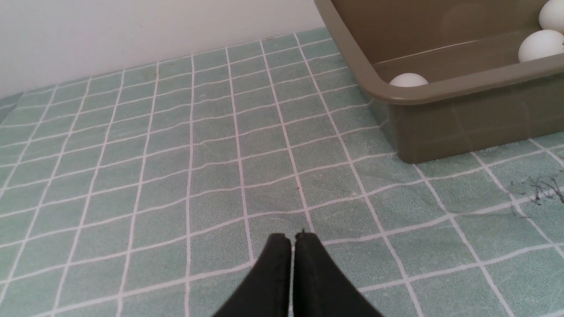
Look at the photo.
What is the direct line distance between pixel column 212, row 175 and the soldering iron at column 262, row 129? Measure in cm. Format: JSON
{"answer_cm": null}
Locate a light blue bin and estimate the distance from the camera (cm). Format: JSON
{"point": null, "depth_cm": null}
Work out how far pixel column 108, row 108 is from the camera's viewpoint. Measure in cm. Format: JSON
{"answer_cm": 47.8}
